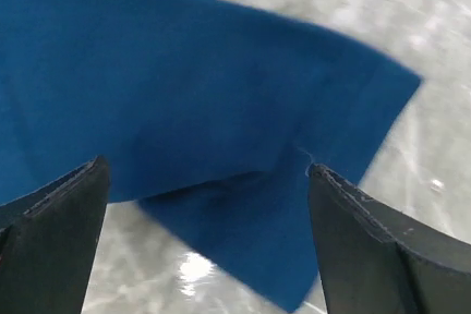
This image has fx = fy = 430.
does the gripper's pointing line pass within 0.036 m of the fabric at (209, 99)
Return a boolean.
true

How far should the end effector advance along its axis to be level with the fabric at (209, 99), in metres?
0.049

